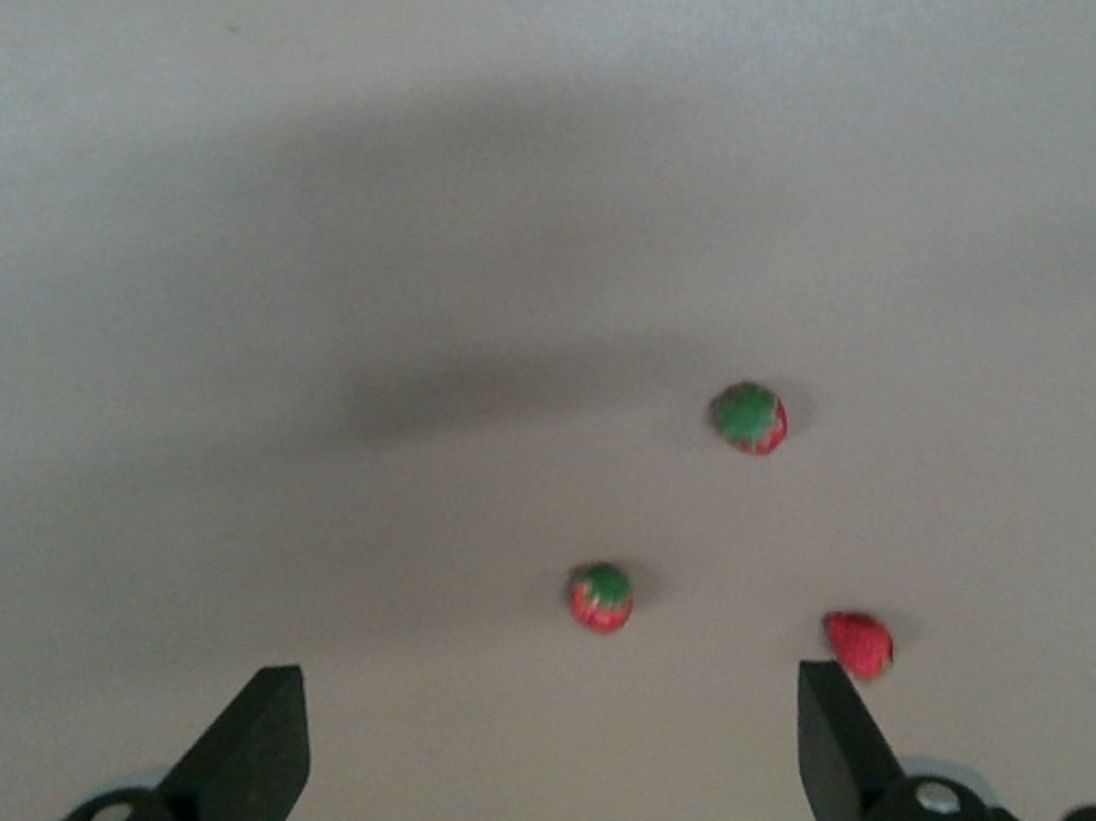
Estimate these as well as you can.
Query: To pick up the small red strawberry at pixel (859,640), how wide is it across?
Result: 30 mm
